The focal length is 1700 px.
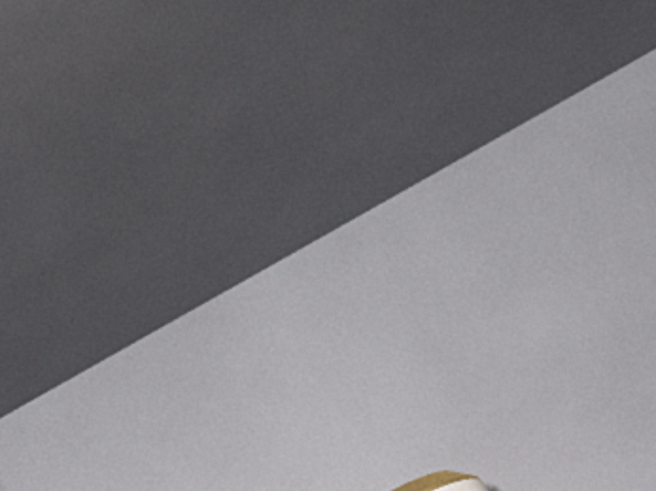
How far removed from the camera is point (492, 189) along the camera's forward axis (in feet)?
1.455

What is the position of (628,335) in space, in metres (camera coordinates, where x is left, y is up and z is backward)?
(-0.075, -0.022, -0.427)

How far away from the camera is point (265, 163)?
1.261 feet

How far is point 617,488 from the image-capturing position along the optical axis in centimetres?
41.2

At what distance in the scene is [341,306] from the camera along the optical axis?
1.417 feet

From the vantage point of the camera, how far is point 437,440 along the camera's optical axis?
41.7 centimetres

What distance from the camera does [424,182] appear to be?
1.460 ft

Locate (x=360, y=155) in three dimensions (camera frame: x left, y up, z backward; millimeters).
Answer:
(-8, 22, -410)

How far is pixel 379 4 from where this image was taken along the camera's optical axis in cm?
35.1

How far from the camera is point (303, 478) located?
41.5 centimetres

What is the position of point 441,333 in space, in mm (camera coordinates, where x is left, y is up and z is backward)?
(-28, -22, -428)

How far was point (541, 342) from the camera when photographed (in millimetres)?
427
